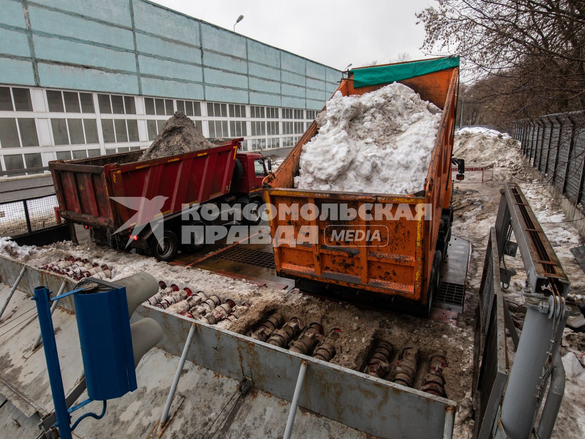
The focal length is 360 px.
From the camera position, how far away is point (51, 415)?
303cm

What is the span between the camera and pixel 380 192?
4504 millimetres

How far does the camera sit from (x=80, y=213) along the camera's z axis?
7.58m

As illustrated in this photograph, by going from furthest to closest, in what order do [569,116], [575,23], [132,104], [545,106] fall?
1. [132,104]
2. [569,116]
3. [545,106]
4. [575,23]

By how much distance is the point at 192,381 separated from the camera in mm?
3152

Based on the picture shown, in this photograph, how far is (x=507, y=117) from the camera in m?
6.94

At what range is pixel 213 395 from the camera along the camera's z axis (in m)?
3.02

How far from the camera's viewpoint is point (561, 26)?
5528 millimetres

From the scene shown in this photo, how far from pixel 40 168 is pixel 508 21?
11907mm

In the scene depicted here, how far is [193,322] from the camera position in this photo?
10.5 ft

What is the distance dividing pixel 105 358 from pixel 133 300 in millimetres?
364

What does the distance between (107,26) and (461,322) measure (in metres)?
18.3

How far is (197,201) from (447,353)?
6.26 m

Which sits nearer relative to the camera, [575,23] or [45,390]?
[45,390]

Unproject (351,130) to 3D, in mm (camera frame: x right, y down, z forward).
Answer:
(869, -1339, 5527)

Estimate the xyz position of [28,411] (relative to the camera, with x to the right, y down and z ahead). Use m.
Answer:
(-2.41, 1.75, 3.13)

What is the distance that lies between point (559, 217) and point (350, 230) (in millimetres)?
8442

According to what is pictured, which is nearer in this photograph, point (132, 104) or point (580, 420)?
point (580, 420)

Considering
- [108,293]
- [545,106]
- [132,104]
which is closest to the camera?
[108,293]

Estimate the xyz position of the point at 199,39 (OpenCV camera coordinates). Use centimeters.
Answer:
(-550, -1051, 2103)

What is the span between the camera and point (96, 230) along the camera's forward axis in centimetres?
833

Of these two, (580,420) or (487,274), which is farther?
(487,274)

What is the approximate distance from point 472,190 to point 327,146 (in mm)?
11194
